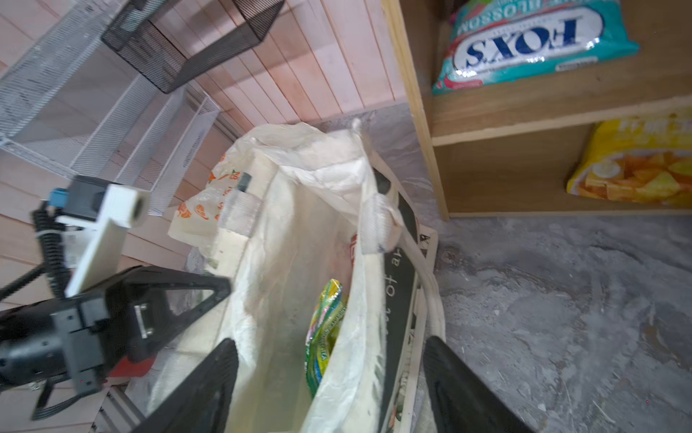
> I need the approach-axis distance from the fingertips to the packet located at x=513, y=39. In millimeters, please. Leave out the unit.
176
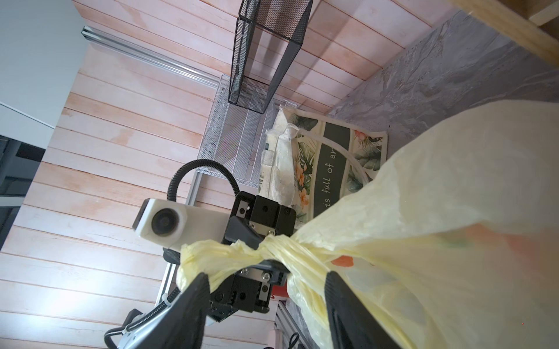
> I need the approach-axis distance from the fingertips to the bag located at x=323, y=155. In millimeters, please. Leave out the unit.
341
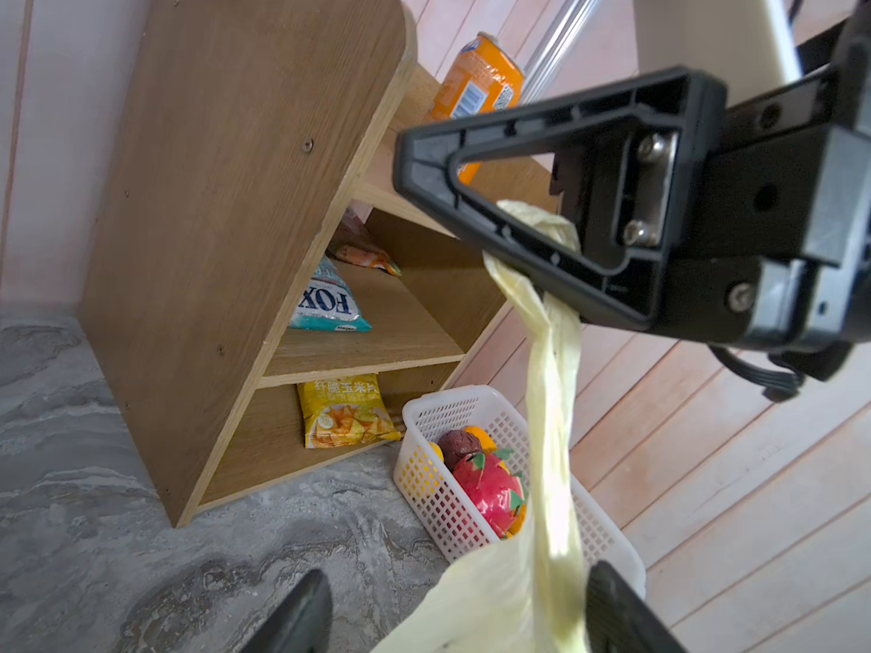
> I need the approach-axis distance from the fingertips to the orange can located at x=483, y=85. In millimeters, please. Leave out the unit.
331
